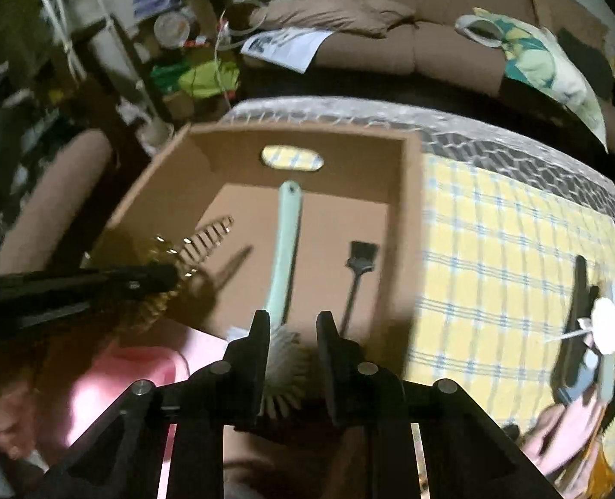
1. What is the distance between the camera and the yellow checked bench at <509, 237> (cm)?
About 22.2 centimeters.
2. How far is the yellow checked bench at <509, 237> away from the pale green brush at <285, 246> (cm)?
About 23.6 centimeters.
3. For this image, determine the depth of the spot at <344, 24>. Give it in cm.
About 60.5 centimeters.
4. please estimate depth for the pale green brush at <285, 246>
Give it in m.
About 0.236 meters.
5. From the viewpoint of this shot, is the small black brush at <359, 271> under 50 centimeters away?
Yes.
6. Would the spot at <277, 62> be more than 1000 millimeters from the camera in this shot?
No.
